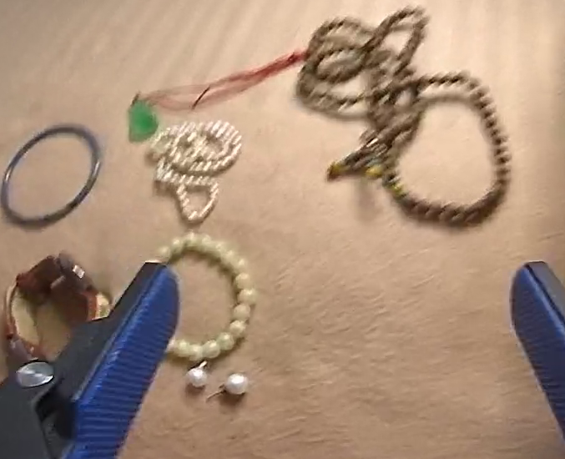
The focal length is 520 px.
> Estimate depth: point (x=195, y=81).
0.299 m
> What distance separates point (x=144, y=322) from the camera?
0.097 m
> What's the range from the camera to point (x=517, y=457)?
0.174 m
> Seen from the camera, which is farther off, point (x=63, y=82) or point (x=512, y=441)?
point (x=63, y=82)
